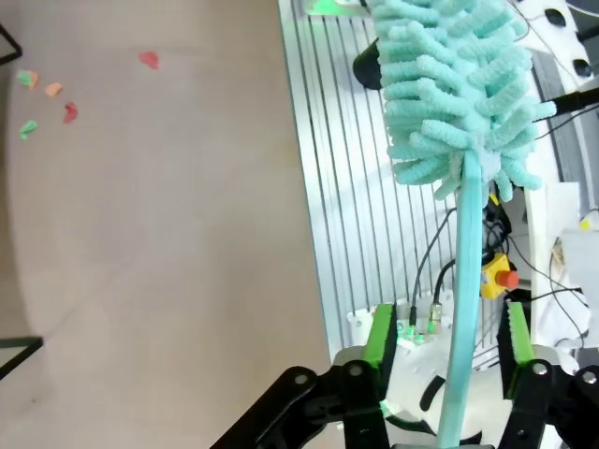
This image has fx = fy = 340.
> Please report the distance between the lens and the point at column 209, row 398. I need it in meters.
0.381
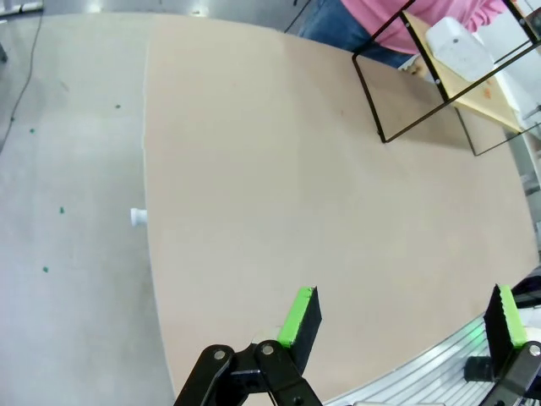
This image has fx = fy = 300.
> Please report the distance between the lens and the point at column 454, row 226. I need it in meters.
0.731
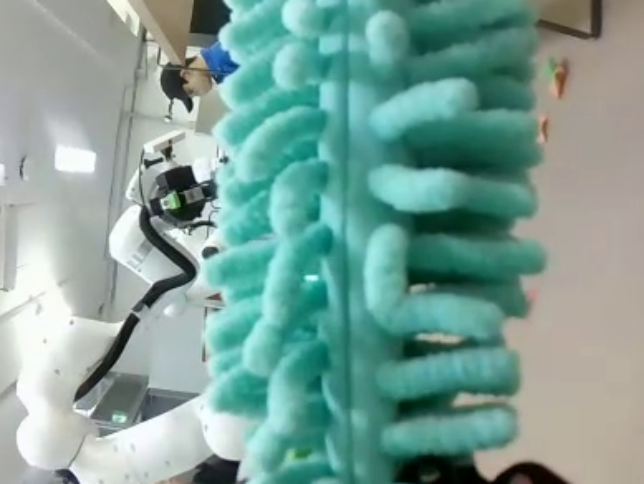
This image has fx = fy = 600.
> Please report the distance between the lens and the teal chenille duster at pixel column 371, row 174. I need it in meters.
0.096
